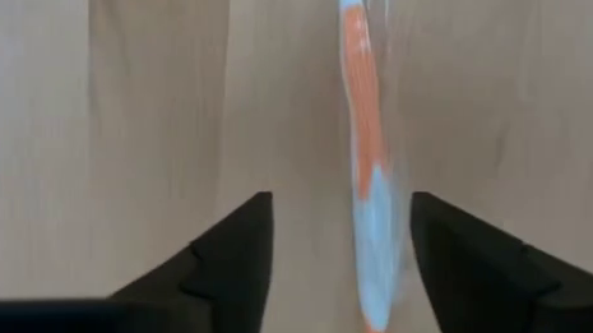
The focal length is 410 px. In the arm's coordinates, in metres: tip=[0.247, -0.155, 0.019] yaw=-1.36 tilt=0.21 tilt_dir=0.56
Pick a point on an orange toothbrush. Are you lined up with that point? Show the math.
Orange toothbrush: at (364, 189)
Spot straight below the gripper: (345, 178)
Error right in the image ≈ 0.006 m
Error up in the image ≈ -0.003 m
Image right, in the arm's axes = (cos(yaw), sin(yaw)) = (cos(-1.36), sin(-1.36)) = (0.209, -0.978)
Image up, in the arm's axes = (-sin(yaw), cos(yaw)) = (0.978, 0.209)
Move = error right × image right + error up × image up = 0.006 × (0.209, -0.978) + (-0.003) × (0.978, 0.209) = (-0.002, -0.006) m
Target = tip + move = (0.247, -0.155) + (-0.002, -0.006) = (0.245, -0.161) m
Length of the move = √((-0.002)² + (-0.006)²) = 0.006 m
Lined up (within 0.02 m)? 0.006 < 0.02, so yes
